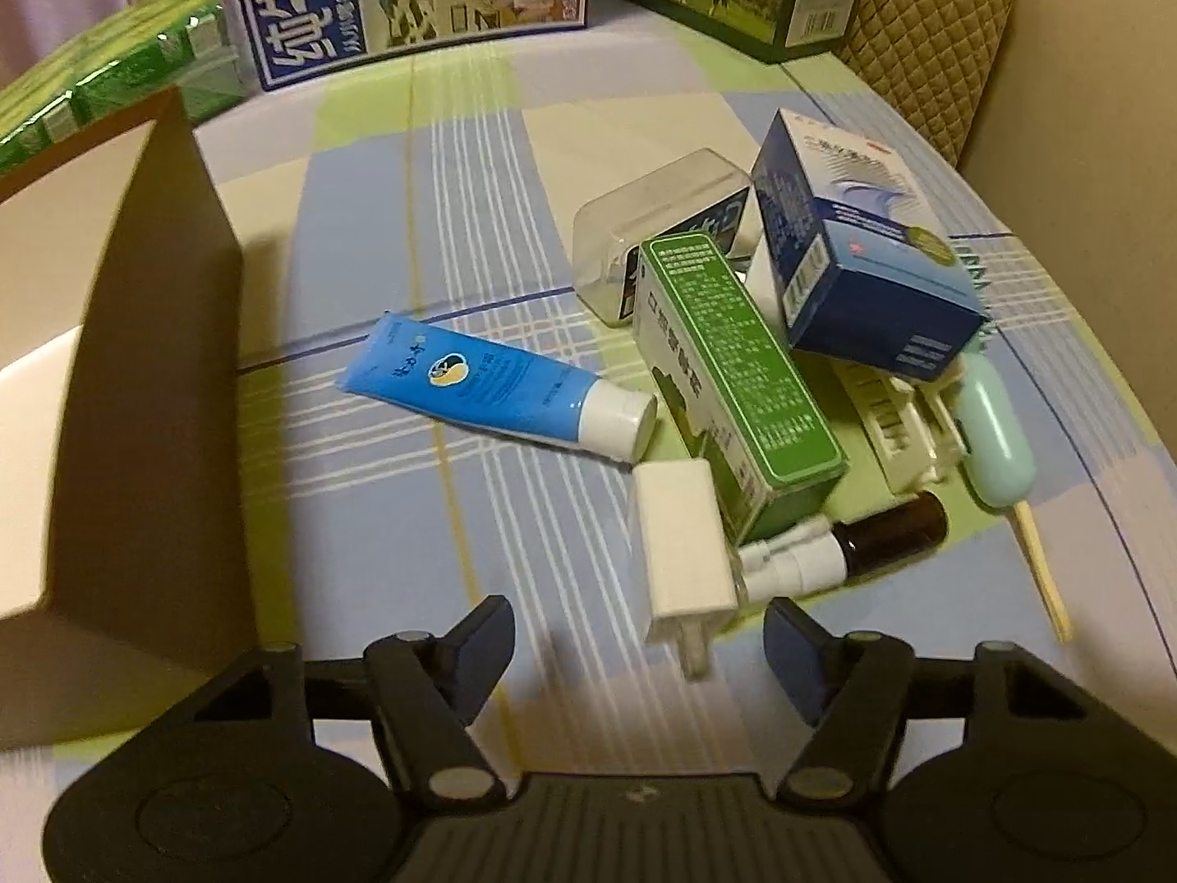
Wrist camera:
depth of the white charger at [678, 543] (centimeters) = 18
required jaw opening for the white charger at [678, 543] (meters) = 0.03
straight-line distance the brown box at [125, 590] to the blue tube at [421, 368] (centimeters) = 16
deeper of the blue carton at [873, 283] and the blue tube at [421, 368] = blue tube
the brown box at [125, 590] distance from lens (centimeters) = 11
